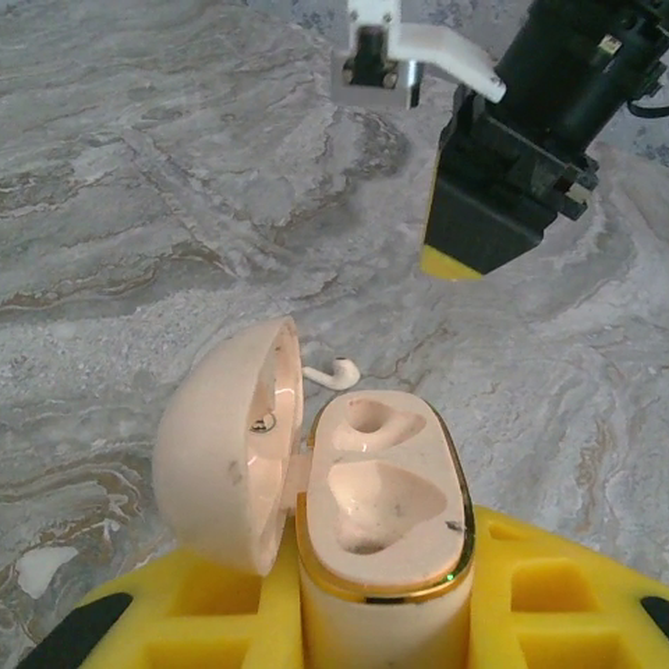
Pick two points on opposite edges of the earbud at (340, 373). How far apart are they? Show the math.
Real span: about 2.6 cm
Opposite edges: (312, 381), (358, 369)
Span in the image = sqrt((358 - 312)^2 + (381 - 369)^2) = 48 px
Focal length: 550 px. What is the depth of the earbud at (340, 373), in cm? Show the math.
Depth = focal length * real span / span in the image = 550 * 2.6 / 48 = 29.8 cm
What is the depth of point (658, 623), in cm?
5.6
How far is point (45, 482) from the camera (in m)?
0.240
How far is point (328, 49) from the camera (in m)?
0.603
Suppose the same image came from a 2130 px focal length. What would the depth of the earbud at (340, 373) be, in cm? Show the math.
Depth = focal length * real span / span in the image = 2130 * 2.6 / 48 = 115.4 cm
